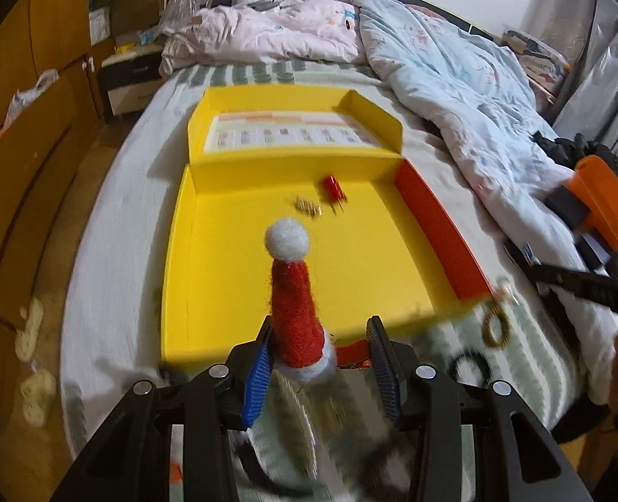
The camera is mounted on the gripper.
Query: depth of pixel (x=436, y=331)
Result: The camera is 267 mm from pixel (x=436, y=331).
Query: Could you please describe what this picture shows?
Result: A black gripper holds a small red and white Santa hat in front of a yellow box on a bed, with rumpled bedding and several small items around it.
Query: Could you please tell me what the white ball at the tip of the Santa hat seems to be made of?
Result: It seems to be made of soft, fluffy fabric.
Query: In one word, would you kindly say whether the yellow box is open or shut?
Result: Open
